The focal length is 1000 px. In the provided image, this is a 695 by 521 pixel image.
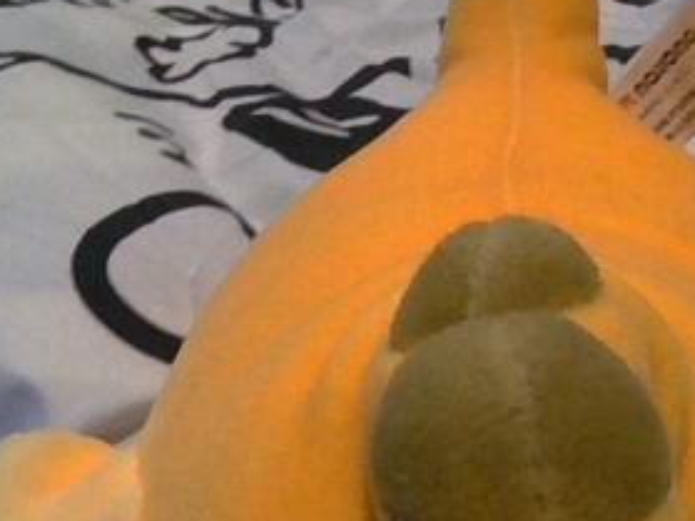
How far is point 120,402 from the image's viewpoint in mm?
230

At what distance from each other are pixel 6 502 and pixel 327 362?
2.60 inches

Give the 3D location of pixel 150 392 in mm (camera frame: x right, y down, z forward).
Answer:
(-45, 31, 233)

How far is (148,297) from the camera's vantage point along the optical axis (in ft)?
0.822

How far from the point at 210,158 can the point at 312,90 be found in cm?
8.6

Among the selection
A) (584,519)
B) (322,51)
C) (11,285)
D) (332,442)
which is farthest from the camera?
(322,51)

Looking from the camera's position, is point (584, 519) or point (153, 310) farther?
point (153, 310)

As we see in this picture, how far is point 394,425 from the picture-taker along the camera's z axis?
0.072 m

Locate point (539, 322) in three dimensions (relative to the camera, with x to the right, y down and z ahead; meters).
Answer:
(0.014, 0.005, 0.073)

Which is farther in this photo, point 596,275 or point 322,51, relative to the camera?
point 322,51

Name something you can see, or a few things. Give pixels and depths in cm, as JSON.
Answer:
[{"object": "orange plush toy", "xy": [504, 400], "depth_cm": 6.9}]

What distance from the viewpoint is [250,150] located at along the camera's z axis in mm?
340

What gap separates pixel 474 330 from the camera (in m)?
0.074

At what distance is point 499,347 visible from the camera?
0.071m

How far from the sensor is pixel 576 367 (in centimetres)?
7.1

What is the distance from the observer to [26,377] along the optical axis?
0.760 feet

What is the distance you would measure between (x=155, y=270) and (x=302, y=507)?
0.156 m

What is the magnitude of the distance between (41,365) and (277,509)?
0.448 ft
